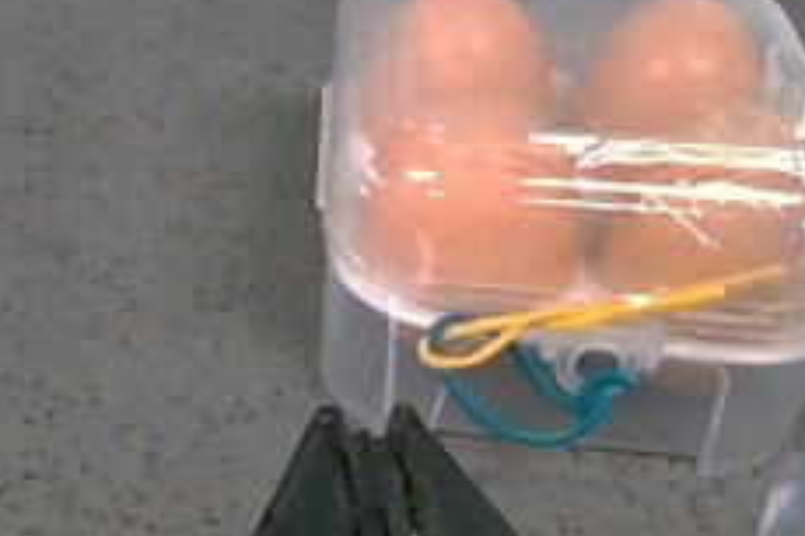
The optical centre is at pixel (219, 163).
Q1. Please provide the camera-relative position of the egg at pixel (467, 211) as an (x, y, z) triple in meters, using the convention x right, y forward, z up.
A1. (0.043, 0.244, -0.008)

